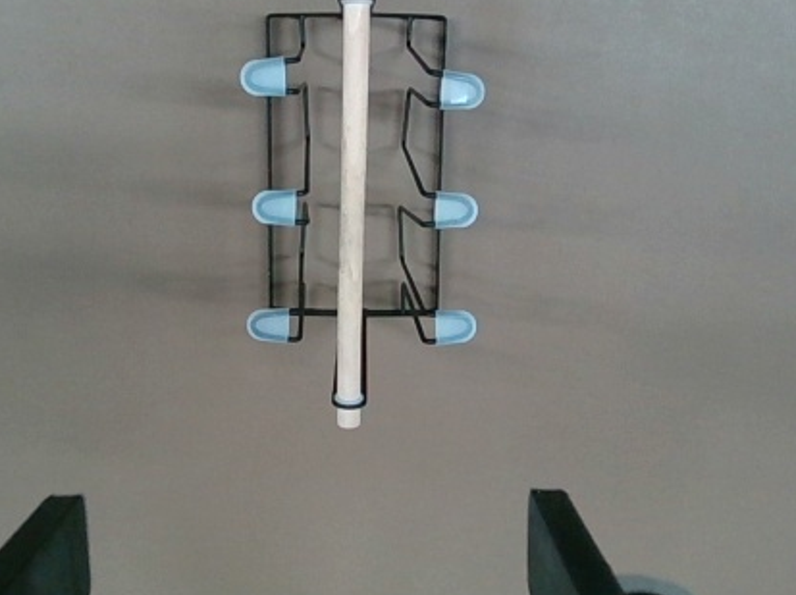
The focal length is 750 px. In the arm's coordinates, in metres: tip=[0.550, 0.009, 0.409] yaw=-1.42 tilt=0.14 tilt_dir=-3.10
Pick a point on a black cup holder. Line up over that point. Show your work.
Black cup holder: at (434, 155)
Where the gripper would land: (347, 227)
Gap right in the image ≈ 0.063 m
Gap up in the image ≈ 0.019 m
Image right, in the arm's axes = (cos(yaw), sin(yaw)) = (cos(-1.42), sin(-1.42)) = (0.150, -0.989)
Image up, in the arm's axes = (-sin(yaw), cos(yaw)) = (0.989, 0.150)
Move = gap right × image right + gap up × image up = 0.063 × (0.150, -0.989) + 0.019 × (0.989, 0.150) = (0.028, -0.059) m
New position = tip + move = (0.550, 0.009) + (0.028, -0.059) = (0.578, -0.050) m
Length of the move = √(0.028² + (-0.059)²) = 0.065 m
Lined up before moving (within 0.02 m)? 0.065 ≥ 0.02, so no
